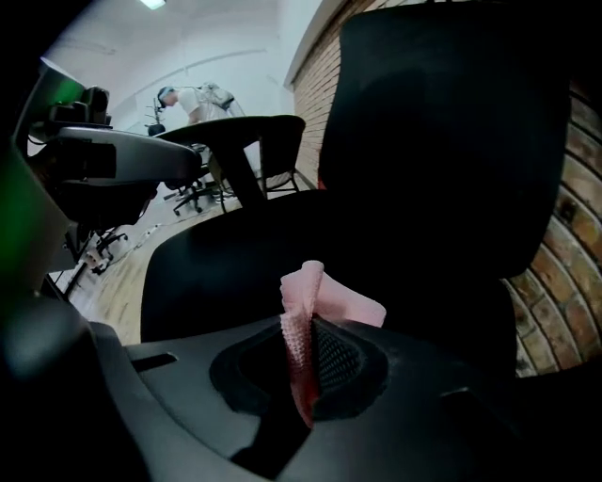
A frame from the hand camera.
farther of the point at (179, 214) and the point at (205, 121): point at (179, 214)
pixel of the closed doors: not in view
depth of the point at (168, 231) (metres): 1.212
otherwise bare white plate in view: no
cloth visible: yes
